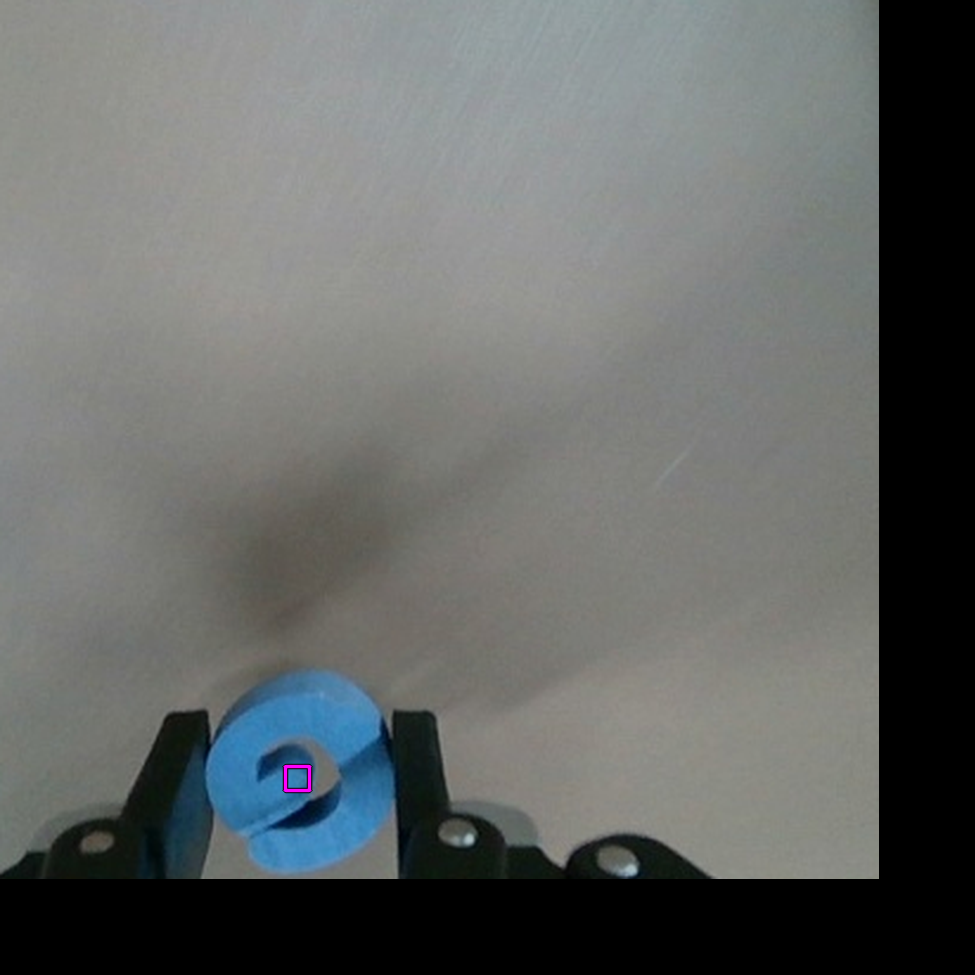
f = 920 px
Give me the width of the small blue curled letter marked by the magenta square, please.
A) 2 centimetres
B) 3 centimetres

B) 3 centimetres

